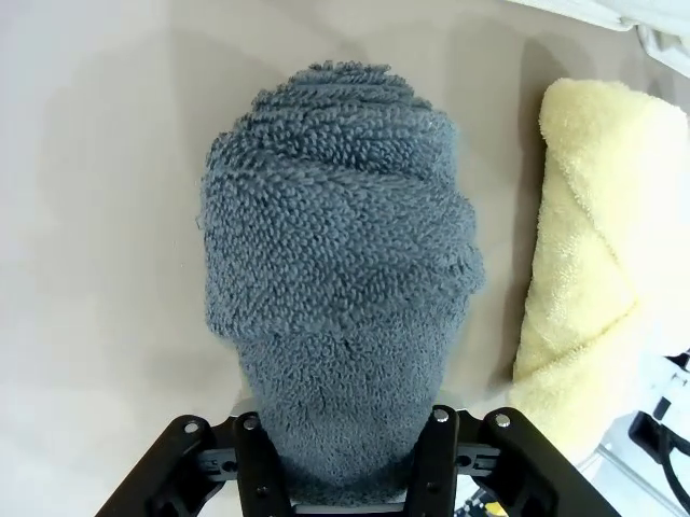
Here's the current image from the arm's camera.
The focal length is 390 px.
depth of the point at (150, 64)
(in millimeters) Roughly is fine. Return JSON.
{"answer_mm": 110}
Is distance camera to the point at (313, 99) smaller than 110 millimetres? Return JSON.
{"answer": true}
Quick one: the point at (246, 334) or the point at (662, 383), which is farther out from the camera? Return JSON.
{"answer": "point at (662, 383)"}
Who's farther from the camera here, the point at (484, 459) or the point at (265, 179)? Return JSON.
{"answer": "point at (484, 459)"}
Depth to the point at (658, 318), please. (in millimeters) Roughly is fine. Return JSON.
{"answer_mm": 165}
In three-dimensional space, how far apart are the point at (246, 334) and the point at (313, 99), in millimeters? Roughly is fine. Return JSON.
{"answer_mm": 52}
